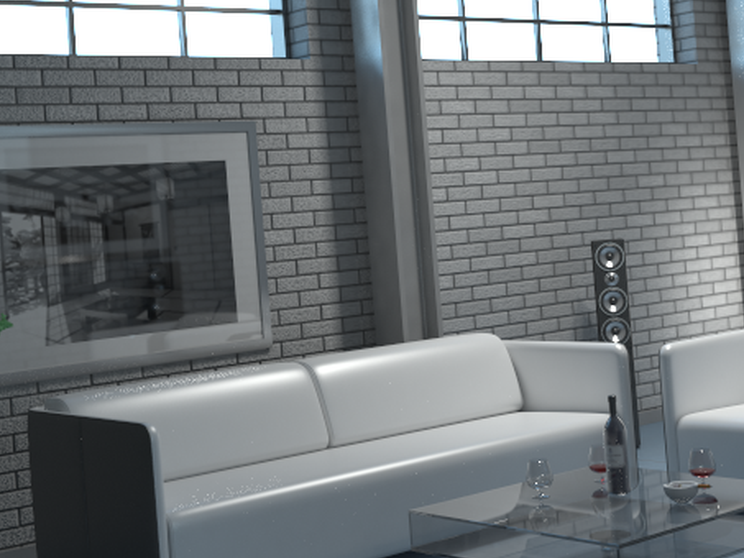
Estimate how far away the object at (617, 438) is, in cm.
469.3
